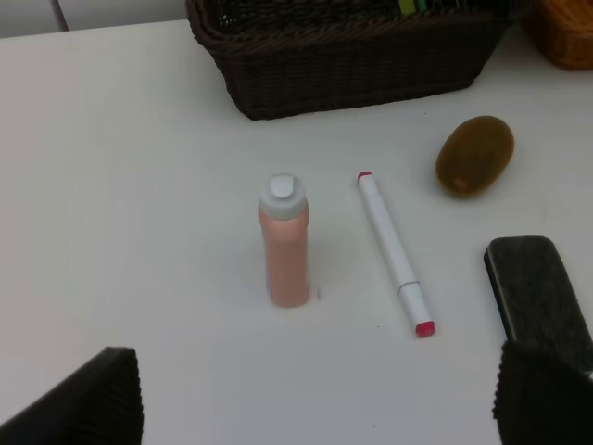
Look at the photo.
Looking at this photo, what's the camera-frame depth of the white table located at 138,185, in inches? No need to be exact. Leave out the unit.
20
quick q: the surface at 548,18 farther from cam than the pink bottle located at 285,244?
Yes.
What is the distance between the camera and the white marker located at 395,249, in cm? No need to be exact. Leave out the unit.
44
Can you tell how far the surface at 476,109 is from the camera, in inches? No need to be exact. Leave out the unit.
22
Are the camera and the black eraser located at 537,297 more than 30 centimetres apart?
Yes.
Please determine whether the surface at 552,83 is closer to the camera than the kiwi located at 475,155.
No.
